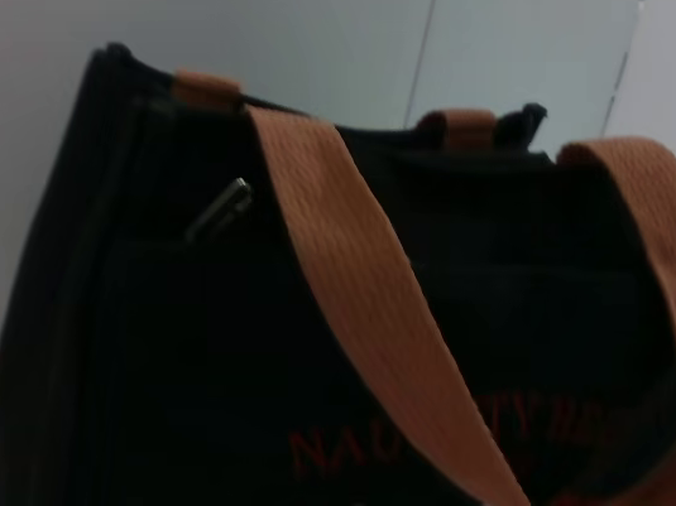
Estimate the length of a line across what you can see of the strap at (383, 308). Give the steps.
Physical size ~ 2.6 cm
Endpoints: (333, 333), (419, 291)
Apparent size = sqrt((419 - 333)**2 + (333 - 291)**2) = 96 px
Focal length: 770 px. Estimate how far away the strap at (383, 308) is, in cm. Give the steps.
Distance = focal length * physical size / apparent size = 770 * 2.6 / 96 = 20.9 cm
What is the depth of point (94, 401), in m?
0.210
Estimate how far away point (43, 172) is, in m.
0.448
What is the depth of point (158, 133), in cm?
20.0
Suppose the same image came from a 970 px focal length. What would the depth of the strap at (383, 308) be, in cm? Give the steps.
Distance = focal length * physical size / apparent size = 970 * 2.6 / 96 = 26.3 cm
